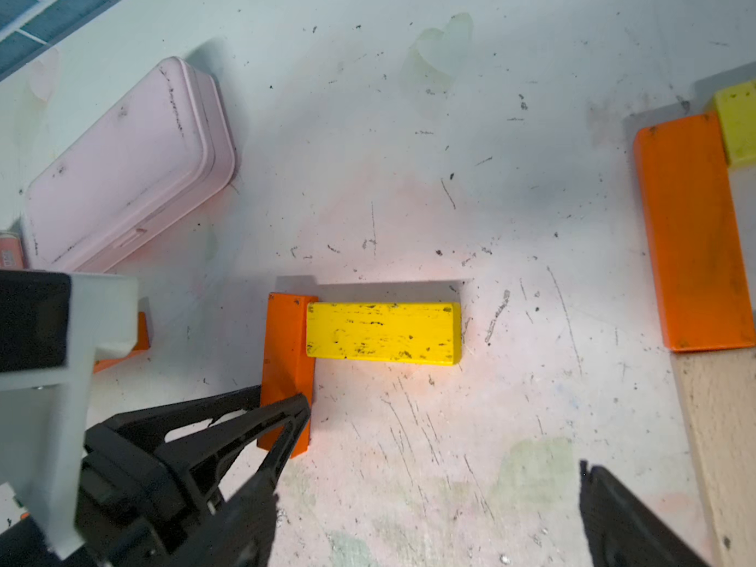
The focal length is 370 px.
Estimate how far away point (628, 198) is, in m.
0.172
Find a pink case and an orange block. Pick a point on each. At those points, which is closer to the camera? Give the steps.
Pink case: pixel (154, 157), depth ≈ 25.0 cm
Orange block: pixel (678, 150), depth ≈ 15.3 cm
Comparison: 15.3 < 25.0
Closer: orange block
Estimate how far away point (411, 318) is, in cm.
19.4
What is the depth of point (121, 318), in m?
0.124
